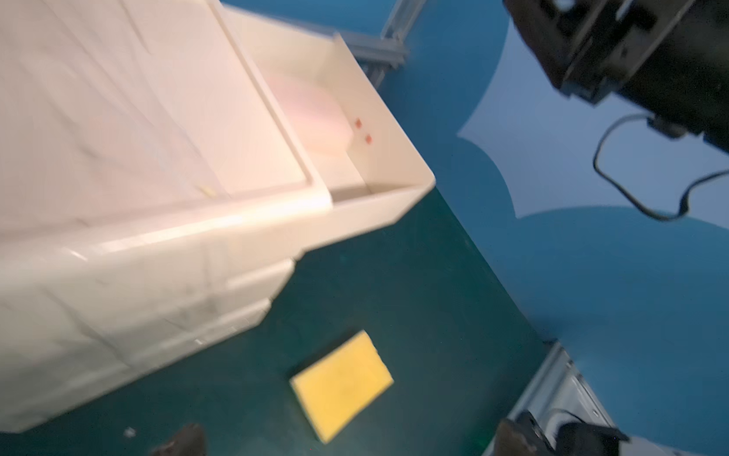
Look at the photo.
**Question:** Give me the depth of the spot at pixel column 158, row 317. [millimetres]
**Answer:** 170mm

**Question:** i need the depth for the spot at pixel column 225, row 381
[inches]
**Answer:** 11.0in

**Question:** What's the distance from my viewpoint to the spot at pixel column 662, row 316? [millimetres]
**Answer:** 486mm

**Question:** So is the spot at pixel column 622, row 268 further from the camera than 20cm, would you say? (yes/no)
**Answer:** yes

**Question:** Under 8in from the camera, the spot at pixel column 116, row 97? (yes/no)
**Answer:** yes

